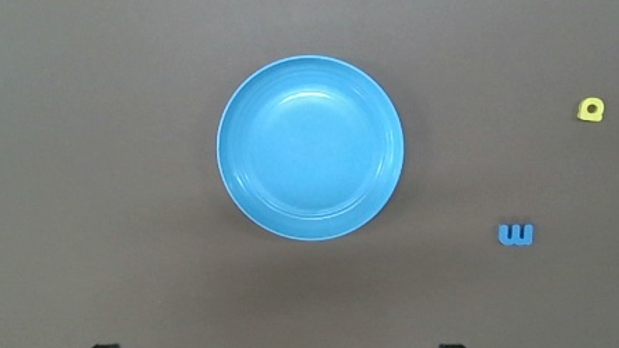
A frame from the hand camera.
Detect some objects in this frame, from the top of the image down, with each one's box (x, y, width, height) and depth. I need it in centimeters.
blue plate: [217, 55, 186, 185], 58.4 cm
yellow letter: [578, 97, 27, 26], 57.9 cm
blue letter: [499, 224, 34, 22], 59.5 cm

